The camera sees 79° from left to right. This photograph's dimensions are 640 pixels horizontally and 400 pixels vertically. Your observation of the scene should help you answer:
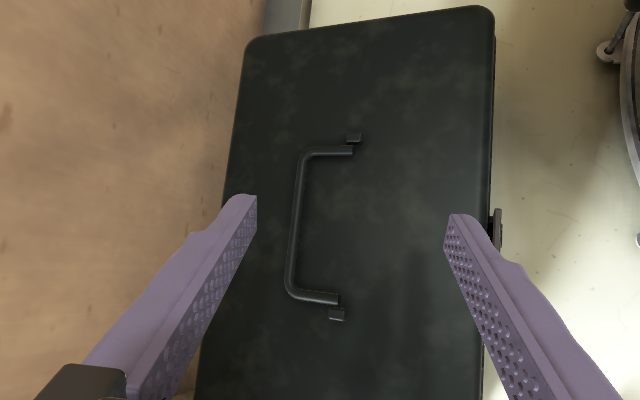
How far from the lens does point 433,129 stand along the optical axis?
0.26 metres

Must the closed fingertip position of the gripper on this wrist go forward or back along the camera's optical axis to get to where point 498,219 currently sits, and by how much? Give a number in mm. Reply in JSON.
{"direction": "forward", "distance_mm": 66}

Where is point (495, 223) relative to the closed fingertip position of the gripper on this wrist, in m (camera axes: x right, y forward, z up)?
(0.092, 0.066, -0.005)

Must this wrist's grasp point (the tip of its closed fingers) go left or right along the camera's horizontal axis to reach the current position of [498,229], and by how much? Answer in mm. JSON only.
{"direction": "right", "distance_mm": 94}

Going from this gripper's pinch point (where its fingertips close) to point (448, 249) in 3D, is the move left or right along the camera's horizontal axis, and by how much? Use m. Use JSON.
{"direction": "right", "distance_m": 0.039}

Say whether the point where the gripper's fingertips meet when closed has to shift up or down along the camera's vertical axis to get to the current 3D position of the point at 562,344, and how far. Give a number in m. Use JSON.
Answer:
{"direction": "down", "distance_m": 0.025}

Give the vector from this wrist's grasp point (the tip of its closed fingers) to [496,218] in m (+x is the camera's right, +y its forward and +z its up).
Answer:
(0.093, 0.067, -0.002)

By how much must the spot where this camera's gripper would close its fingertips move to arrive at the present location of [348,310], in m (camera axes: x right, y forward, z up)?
(0.006, 0.093, -0.065)

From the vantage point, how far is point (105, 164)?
292 mm

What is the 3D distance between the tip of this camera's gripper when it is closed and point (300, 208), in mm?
118

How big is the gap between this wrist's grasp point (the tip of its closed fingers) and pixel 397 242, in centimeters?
9.9

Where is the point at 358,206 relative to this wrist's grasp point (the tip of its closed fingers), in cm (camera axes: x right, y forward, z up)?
(1.4, 10.4, 0.5)

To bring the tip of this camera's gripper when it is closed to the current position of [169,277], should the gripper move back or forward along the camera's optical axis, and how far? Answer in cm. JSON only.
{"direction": "back", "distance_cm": 6.2}

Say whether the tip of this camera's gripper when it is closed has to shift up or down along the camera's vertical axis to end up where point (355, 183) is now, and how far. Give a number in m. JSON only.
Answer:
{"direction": "up", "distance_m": 0.021}

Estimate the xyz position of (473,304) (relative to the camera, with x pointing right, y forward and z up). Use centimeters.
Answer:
(5.0, 12.7, -3.4)

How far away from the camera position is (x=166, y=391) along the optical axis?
8.7 centimetres

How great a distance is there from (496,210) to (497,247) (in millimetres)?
22

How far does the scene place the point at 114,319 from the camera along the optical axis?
0.30 m
